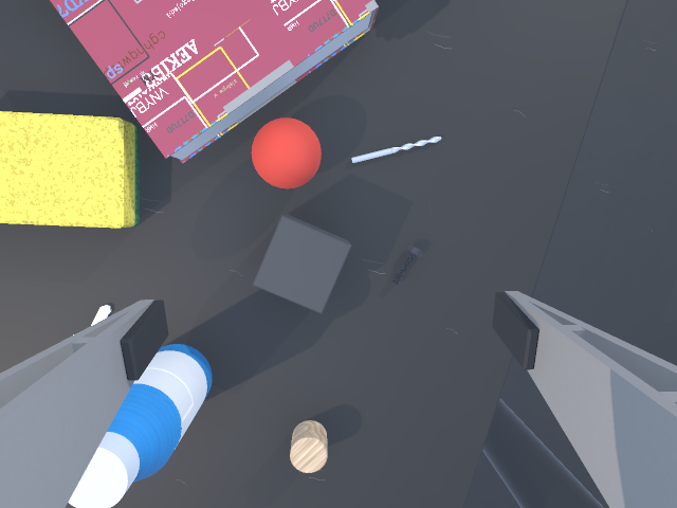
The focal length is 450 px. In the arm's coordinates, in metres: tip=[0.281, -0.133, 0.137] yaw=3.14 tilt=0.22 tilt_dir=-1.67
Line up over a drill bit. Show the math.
Drill bit: pixel (392, 149)
Spot straight below the gripper: (324, 250)
Gap right in the image ≈ 0.048 m
Gap up in the image ≈ 0.062 m
Image right, in the arm's axes = (cos(yaw), sin(yaw)) = (cos(3.14), sin(3.14)) = (-1.000, 0.002)
Image up, in the arm's axes = (-sin(yaw), cos(yaw)) = (-0.002, -1.000)
Move = gap right · image right + gap up · image up = 0.048 · (-1.000, 0.002) + 0.062 · (-0.002, -1.000) = (-0.048, -0.062) m
Target = tip + move = (0.281, -0.133) + (-0.048, -0.062) = (0.233, -0.195) m
Length of the move = √((-0.048)² + (-0.062)²) = 0.078 m
Lined up to begin with (within 0.02 m)? 0.078 ≥ 0.02, so no
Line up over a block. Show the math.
Block: pixel (302, 264)
Spot straight below the gripper: (324, 250)
Gap right in the image ≈ -0.013 m
Gap up in the image ≈ -0.008 m
Image right, in the arm's axes = (cos(yaw), sin(yaw)) = (cos(3.14), sin(3.14)) = (-1.000, 0.002)
Image up, in the arm's axes = (-sin(yaw), cos(yaw)) = (-0.002, -1.000)
Move = gap right · image right + gap up · image up = -0.013 · (-1.000, 0.002) + (-0.008) · (-0.002, -1.000) = (0.013, 0.008) m
Target = tip + move = (0.281, -0.133) + (0.013, 0.008) = (0.294, -0.125) m
Length of the move = √(0.013² + 0.008²) = 0.015 m
Lined up to begin with (within 0.02 m)? 0.015 < 0.02, so yes
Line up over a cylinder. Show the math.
Cylinder: pixel (309, 447)
Spot straight below the gripper: (324, 250)
Gap right in the image ≈ -0.013 m
Gap up in the image ≈ -0.130 m
Image right, in the arm's axes = (cos(yaw), sin(yaw)) = (cos(3.14), sin(3.14)) = (-1.000, 0.002)
Image up, in the arm's axes = (-sin(yaw), cos(yaw)) = (-0.002, -1.000)
Move = gap right · image right + gap up · image up = -0.013 · (-1.000, 0.002) + (-0.130) · (-0.002, -1.000) = (0.013, 0.130) m
Target = tip + move = (0.281, -0.133) + (0.013, 0.130) = (0.294, -0.003) m
Length of the move = √(0.013² + 0.130²) = 0.131 m
Lined up to begin with (within 0.02 m)? 0.131 ≥ 0.02, so no
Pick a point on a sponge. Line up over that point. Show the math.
Sponge: pixel (69, 170)
Spot straight below the gripper: (324, 250)
Gap right in the image ≈ -0.151 m
Gap up in the image ≈ 0.050 m
Image right, in the arm's axes = (cos(yaw), sin(yaw)) = (cos(3.14), sin(3.14)) = (-1.000, 0.002)
Image up, in the arm's axes = (-sin(yaw), cos(yaw)) = (-0.002, -1.000)
Move = gap right · image right + gap up · image up = -0.151 · (-1.000, 0.002) + 0.050 · (-0.002, -1.000) = (0.151, -0.050) m
Target = tip + move = (0.281, -0.133) + (0.151, -0.050) = (0.432, -0.183) m
Length of the move = √(0.151² + (-0.050)²) = 0.159 m
Lined up to begin with (within 0.02 m)? 0.159 ≥ 0.02, so no
